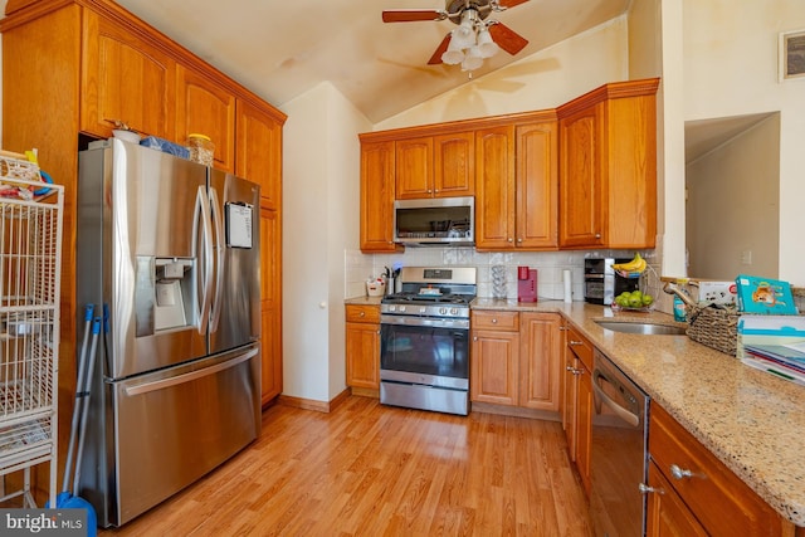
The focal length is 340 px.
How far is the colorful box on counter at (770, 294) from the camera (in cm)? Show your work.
Opposite edges: (736, 294), (793, 297)
Physical size ≈ 20.7 cm
Apparent size = √((793 − 736)² + (297 − 294)²) = 57 px
Depth = focal length × physical size / apparent size = 340 × 20.7 / 57 = 123.5 cm
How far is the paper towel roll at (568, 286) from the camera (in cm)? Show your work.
Opposite edges: (567, 269), (568, 303)
Physical size ≈ 28.6 cm
Apparent size = √((568 − 567)² + (303 − 269)²) = 34 px
Depth = focal length × physical size / apparent size = 340 × 28.6 / 34 = 286.0 cm
